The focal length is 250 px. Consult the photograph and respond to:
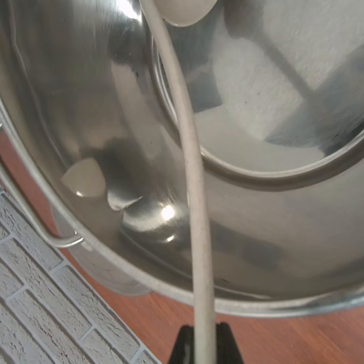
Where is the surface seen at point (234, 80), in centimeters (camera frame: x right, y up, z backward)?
(5.2, 9.3, -24.5)

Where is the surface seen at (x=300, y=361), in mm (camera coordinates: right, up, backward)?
(163, -230, -326)

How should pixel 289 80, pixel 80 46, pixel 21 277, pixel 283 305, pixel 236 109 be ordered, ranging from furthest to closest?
pixel 21 277
pixel 236 109
pixel 289 80
pixel 80 46
pixel 283 305

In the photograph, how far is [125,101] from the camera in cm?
22.8

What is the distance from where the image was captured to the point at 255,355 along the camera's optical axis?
36.8 cm

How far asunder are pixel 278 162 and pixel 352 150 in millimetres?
64

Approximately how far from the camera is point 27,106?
18.2cm

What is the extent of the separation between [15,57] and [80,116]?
0.160 ft

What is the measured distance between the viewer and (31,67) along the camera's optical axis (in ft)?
0.597

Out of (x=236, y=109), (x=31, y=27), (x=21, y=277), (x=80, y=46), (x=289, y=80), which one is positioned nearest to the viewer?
(x=31, y=27)

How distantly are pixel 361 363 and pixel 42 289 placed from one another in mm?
592

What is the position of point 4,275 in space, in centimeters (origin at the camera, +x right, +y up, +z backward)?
(-36.3, -18.1, -56.0)

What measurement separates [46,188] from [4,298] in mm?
488

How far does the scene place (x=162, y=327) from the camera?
466 millimetres

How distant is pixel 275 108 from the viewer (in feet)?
0.765

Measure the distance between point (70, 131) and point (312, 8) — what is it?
0.208 meters

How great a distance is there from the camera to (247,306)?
11.8 cm

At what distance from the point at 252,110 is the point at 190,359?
0.217 meters

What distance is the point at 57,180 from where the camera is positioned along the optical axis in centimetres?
18.3

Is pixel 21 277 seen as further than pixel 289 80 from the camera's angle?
Yes

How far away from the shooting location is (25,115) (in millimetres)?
181

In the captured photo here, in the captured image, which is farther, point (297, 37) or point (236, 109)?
point (236, 109)

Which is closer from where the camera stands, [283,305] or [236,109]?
[283,305]
